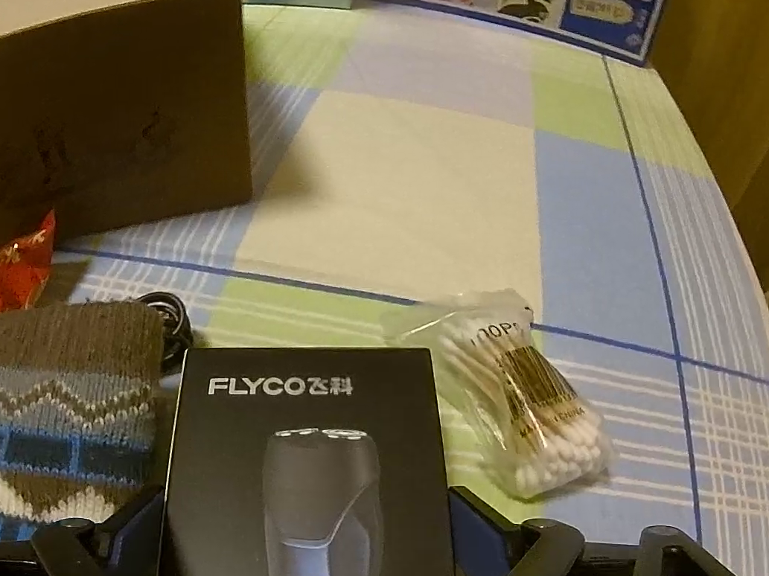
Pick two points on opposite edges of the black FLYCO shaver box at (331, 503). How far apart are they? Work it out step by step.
Actual span: about 6.8 cm
Opposite edges: (166, 501), (447, 505)
Apparent span = sqrt((447 - 166)^2 + (505 - 501)^2) = 281 px
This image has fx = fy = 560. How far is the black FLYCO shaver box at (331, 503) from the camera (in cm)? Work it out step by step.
Depth = focal length * actual span / apparent span = 560 * 6.8 / 281 = 13.6 cm
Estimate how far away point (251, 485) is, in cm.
13.2
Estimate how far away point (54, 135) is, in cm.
21.1
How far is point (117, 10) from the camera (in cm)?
17.3
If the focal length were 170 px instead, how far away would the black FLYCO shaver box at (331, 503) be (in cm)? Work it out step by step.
Depth = focal length * actual span / apparent span = 170 * 6.8 / 281 = 4.1 cm
